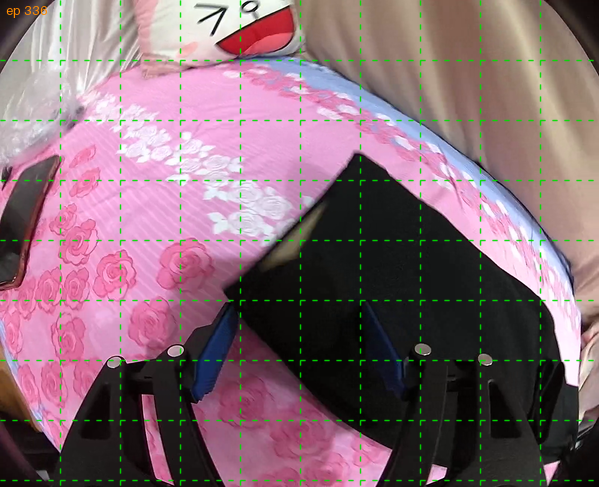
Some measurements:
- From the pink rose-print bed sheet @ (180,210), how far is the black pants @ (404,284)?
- Around 6.8 inches
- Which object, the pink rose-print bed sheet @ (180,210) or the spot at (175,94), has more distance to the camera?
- The spot at (175,94)
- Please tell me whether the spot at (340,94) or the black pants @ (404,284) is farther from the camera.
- The spot at (340,94)
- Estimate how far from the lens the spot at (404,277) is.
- Around 5.9 inches
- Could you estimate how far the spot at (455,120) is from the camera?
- Around 13.6 inches
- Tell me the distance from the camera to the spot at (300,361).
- Around 4.6 inches
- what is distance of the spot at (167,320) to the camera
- Around 4.6 inches
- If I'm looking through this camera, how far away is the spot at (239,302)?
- Around 5.0 inches
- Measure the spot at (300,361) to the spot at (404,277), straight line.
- Around 3.6 inches
